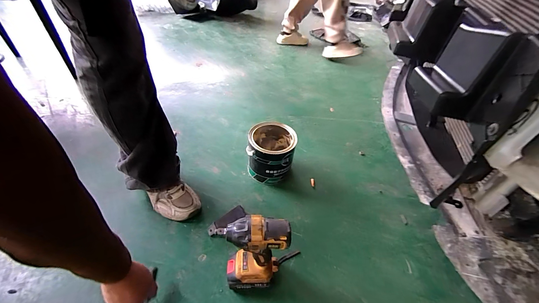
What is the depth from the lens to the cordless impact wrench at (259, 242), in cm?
55.2
